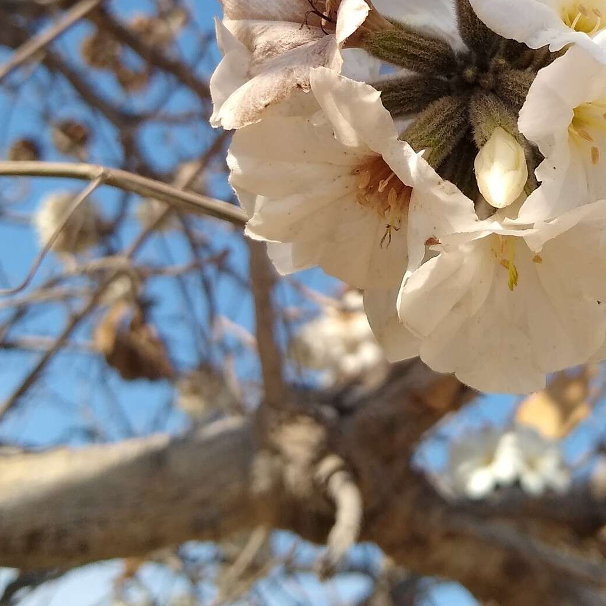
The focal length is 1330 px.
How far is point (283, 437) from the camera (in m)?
0.458
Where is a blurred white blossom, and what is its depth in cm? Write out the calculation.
Pixel: (505, 462)
Edge pixels: (447, 461), (566, 464)
Apparent size = sqrt((566 - 447)^2 + (464 - 461)^2) = 119 px
Actual size: about 6.0 cm
Depth = focal length * actual size / apparent size = 1330 * 6.0 / 119 = 67.1 cm
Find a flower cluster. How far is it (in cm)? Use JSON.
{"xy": [483, 103], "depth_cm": 21.4}
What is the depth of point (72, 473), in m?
0.434
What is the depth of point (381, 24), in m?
0.219
